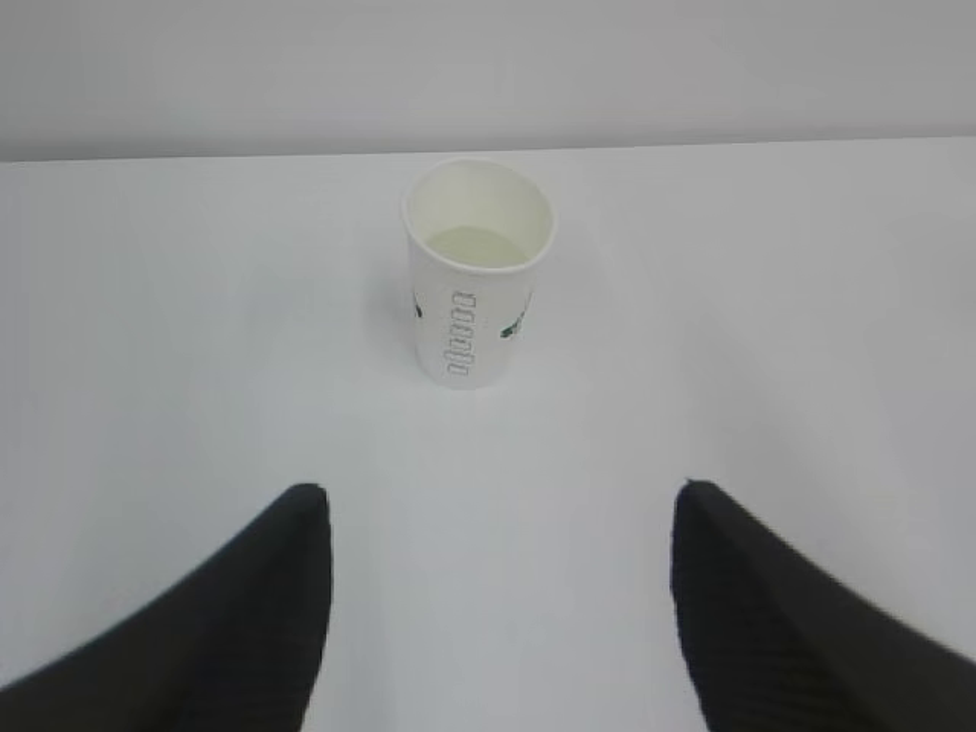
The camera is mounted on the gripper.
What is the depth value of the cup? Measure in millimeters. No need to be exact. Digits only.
414
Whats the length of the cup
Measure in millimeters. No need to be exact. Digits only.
129
